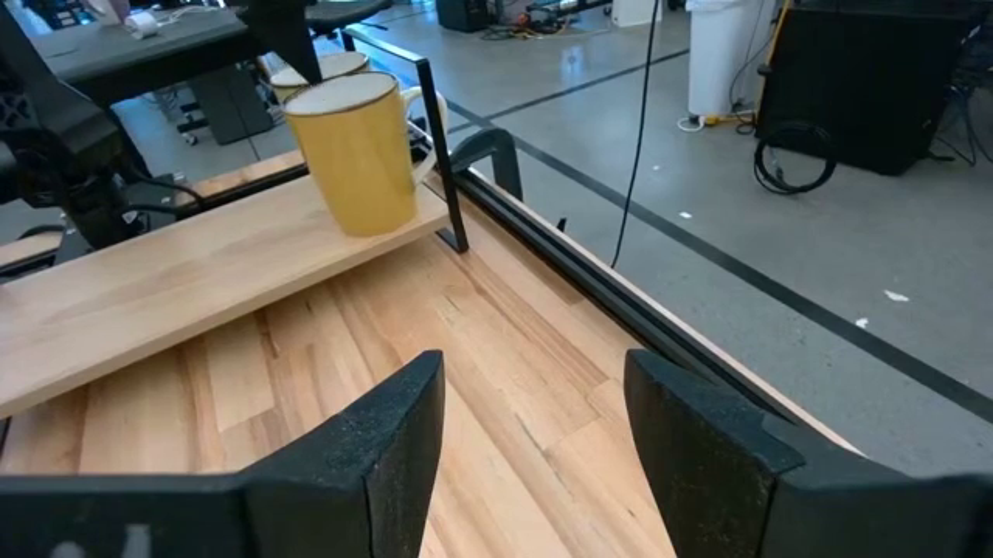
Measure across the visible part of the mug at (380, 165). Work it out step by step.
True size: about 13.3 cm
Edges: (342, 77), (405, 222)
Apparent size = sqrt((405 - 342)^2 + (222 - 77)^2) = 158 px
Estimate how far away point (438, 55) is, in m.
4.125
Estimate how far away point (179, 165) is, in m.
2.859
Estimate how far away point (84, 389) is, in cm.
41.2
